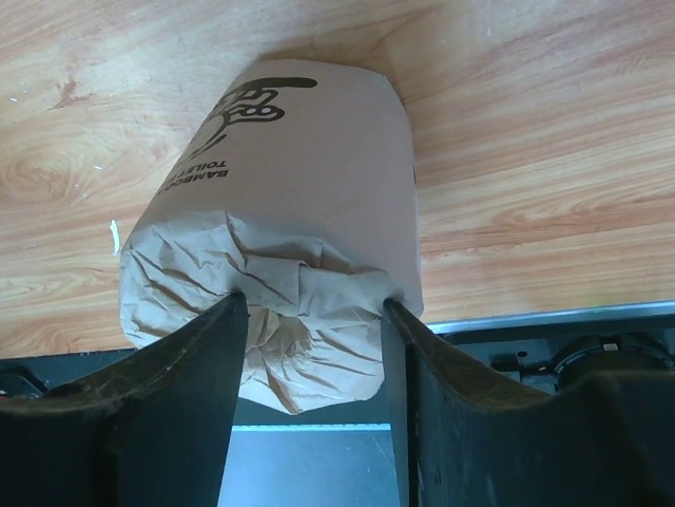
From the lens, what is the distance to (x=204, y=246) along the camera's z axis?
13.3 cm

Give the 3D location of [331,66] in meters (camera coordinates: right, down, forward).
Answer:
(-0.003, -0.083, 0.200)

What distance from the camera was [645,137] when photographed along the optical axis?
0.205m

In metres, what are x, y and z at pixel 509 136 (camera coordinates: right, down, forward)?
(0.082, -0.055, 0.215)

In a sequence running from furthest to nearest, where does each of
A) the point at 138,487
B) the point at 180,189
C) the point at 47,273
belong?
the point at 47,273 > the point at 180,189 > the point at 138,487

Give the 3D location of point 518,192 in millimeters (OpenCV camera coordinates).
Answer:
(93, -31, 233)

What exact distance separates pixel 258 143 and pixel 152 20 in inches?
4.26

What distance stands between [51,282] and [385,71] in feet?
1.001

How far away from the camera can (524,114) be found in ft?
0.679

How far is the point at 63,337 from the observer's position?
39.9cm

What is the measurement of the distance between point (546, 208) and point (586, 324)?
0.306ft

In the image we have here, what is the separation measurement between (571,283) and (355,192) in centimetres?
18.3

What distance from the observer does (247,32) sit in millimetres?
203

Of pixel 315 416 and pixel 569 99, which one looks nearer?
pixel 569 99

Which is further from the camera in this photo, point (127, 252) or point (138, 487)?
point (127, 252)

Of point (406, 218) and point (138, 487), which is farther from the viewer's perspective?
point (406, 218)

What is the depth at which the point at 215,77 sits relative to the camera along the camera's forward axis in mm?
220

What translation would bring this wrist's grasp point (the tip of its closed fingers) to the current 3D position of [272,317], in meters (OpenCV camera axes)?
(-0.015, 0.006, 0.013)

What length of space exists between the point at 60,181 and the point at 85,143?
0.040 meters

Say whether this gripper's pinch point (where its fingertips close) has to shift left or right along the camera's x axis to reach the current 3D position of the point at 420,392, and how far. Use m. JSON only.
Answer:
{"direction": "right", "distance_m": 0.024}

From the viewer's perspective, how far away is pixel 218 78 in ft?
0.720

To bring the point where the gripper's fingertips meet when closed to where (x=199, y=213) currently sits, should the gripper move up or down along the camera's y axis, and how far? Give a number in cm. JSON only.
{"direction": "up", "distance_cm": 2.9}

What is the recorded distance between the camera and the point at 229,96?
0.188 metres

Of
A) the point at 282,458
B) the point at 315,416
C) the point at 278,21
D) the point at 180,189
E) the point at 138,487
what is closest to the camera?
the point at 138,487

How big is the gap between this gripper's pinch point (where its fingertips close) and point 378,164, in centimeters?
5.5

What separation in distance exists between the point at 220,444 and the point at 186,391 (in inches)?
1.33

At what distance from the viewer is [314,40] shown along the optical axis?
0.201 meters
